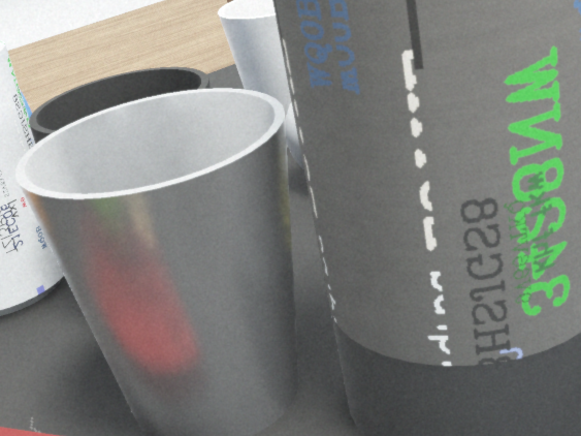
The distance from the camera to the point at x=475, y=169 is 230 mm.
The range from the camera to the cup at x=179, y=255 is 264 mm.
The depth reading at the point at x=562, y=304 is 254 mm.
